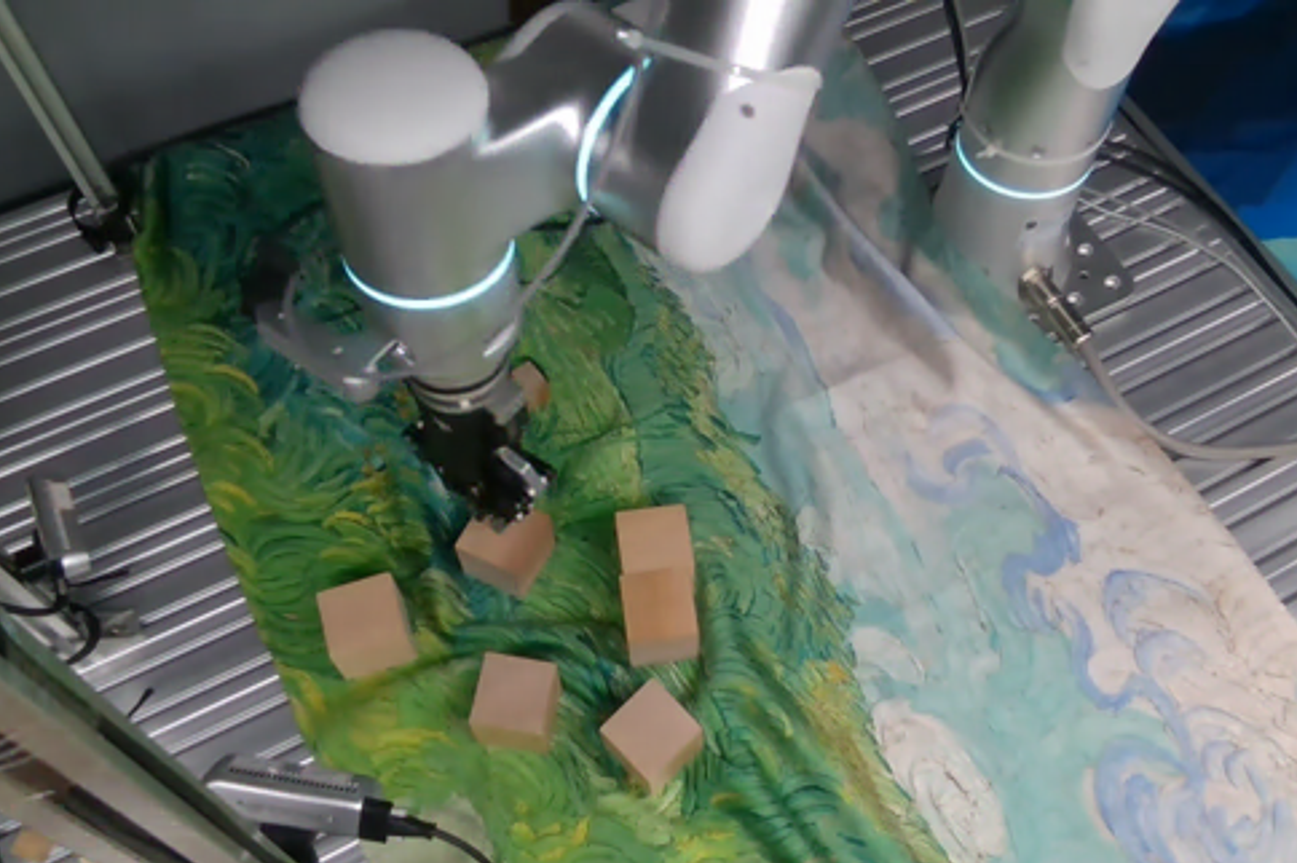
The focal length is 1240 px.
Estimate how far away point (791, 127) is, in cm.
66.8
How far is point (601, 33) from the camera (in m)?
0.685
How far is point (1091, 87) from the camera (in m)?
0.973
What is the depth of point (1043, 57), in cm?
95.7
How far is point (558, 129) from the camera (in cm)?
66.5
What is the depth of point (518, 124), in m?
0.650
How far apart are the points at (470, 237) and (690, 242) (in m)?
0.123
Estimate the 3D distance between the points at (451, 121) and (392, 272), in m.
0.108
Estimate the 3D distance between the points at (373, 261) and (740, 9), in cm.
24.3
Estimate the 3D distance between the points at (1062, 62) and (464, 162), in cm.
52.8
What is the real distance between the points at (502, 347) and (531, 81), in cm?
18.4
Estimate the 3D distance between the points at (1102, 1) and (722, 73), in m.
0.388
